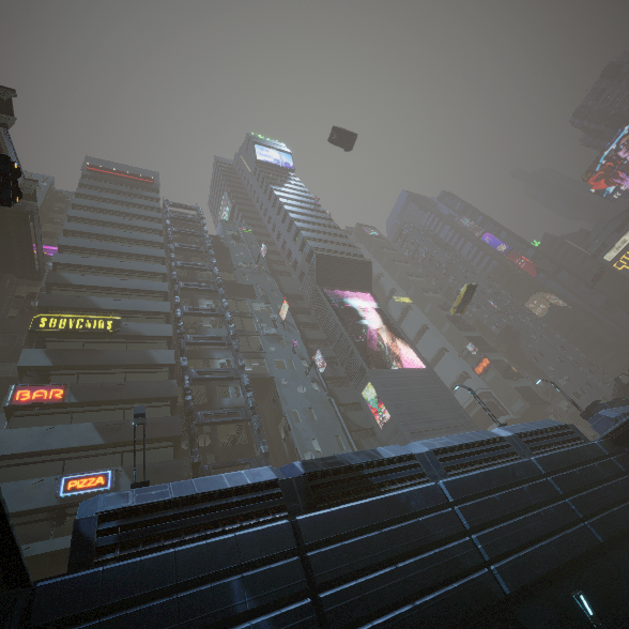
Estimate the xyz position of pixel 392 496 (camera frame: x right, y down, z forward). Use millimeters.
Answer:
(2618, 6174, 11424)

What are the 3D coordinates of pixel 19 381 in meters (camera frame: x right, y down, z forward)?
(-19.64, 4.46, 22.55)

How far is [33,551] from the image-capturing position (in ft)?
47.0

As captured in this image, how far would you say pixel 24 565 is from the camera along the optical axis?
21.3ft

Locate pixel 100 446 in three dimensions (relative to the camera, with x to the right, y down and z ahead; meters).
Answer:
(-11.97, 7.38, 18.81)

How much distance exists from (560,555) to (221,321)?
3050 cm

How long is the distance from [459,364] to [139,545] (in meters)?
58.2

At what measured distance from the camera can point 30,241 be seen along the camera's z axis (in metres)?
26.0

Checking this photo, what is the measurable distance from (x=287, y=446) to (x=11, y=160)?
24.7 m

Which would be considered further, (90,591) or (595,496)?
(595,496)

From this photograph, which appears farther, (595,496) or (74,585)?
(595,496)

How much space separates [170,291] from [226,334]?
8.09 m

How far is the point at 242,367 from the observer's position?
28.7 m

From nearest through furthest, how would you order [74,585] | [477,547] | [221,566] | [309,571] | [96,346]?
1. [74,585]
2. [221,566]
3. [309,571]
4. [477,547]
5. [96,346]

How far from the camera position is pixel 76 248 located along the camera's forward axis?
3180 cm

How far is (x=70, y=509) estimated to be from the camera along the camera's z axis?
637 inches

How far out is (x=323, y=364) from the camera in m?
38.5

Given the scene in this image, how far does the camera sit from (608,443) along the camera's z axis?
18.7 m

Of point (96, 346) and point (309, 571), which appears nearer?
point (309, 571)

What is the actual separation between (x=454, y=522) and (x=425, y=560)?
198 centimetres

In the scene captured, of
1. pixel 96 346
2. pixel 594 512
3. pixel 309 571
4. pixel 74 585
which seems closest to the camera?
pixel 74 585

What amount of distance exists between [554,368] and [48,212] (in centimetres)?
8192

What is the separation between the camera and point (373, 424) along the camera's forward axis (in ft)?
109
